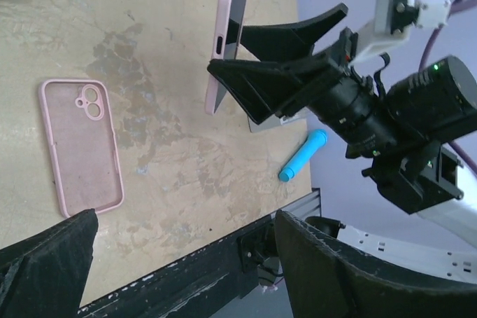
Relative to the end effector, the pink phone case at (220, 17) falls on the right.
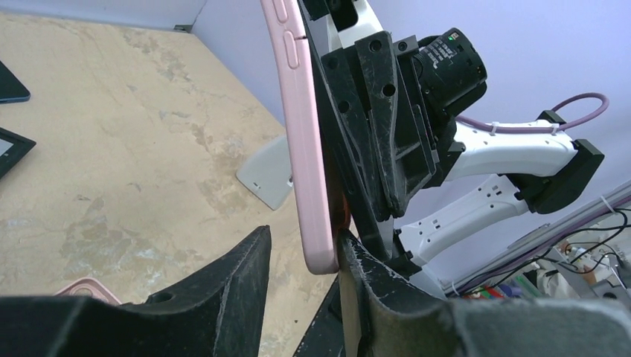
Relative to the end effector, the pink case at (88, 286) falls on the left.
